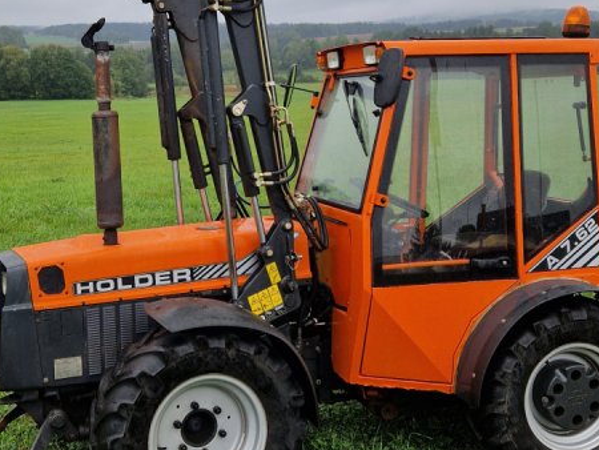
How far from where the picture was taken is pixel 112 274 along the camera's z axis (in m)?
4.72

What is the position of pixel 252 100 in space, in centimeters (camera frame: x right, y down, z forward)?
(-26, -69, 474)

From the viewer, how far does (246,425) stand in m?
4.64

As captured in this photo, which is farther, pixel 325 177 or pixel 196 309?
pixel 325 177

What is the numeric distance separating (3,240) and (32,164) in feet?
45.2

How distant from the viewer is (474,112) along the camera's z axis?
16.8ft

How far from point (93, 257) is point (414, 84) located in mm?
2049

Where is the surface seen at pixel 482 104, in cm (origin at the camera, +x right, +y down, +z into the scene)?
(106, -70, 509)

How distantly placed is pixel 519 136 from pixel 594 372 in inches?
56.2

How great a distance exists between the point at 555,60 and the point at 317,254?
5.95 feet

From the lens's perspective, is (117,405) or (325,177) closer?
(117,405)

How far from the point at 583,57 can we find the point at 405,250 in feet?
5.19

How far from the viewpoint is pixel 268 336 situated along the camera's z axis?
14.9 feet

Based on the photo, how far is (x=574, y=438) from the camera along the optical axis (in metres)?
5.15

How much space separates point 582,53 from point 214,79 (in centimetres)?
220

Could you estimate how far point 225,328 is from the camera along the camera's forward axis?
4.47m

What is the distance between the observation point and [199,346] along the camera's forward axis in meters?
4.40

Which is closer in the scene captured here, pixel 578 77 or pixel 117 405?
pixel 117 405

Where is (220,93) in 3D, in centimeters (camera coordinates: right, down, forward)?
(-43, -72, 466)

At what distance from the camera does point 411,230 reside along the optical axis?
16.3 ft

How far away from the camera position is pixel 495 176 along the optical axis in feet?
16.8
